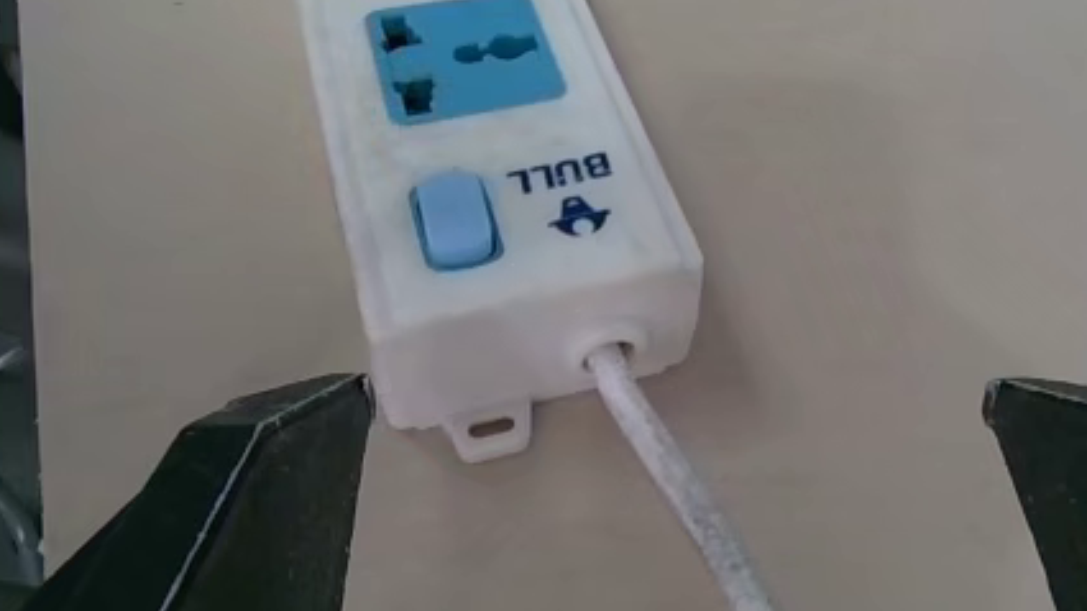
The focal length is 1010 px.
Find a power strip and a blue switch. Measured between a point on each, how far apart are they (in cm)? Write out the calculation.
Power strip: pixel (517, 233), depth ≈ 15.0 cm
Blue switch: pixel (459, 239), depth ≈ 14.6 cm
Difference across the image ≈ 0.8 cm
Depth difference = 15.0 - 14.6 = 0.4 cm
Distance = √(difference across the image² + depth difference²) = √(0.8² + 0.4²) = 0.9 cm
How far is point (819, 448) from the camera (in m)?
0.161
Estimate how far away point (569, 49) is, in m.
0.177
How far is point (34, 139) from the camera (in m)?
0.190
